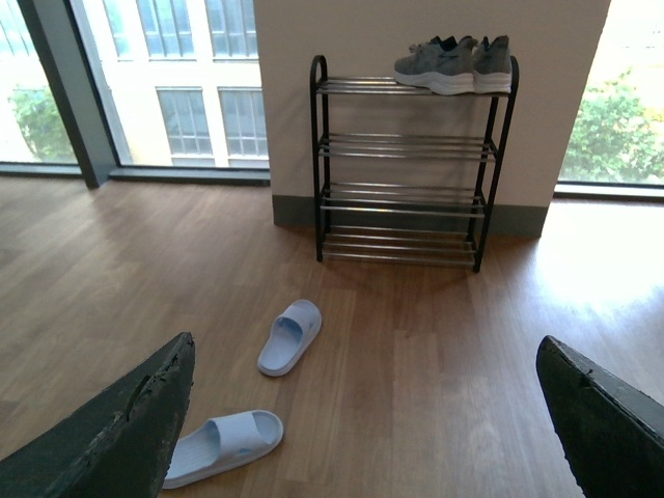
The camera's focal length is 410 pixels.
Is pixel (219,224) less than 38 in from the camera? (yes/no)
No
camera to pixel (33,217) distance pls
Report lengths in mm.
Roughly 1463 mm from the viewpoint.
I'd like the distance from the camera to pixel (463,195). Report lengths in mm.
Estimated at 1293 mm.
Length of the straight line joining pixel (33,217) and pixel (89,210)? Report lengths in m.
Approximately 0.184 m.
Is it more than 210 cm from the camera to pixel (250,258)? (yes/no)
No
